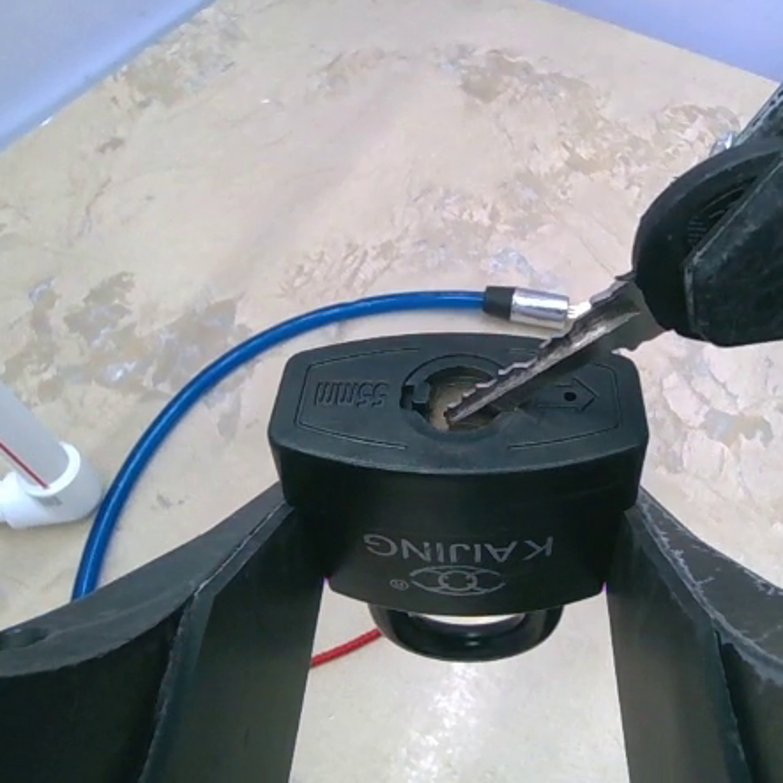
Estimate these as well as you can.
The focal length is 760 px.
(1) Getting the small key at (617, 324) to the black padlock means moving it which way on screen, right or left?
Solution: Left.
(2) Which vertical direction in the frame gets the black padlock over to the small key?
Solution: Up.
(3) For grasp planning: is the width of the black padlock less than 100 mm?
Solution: Yep.
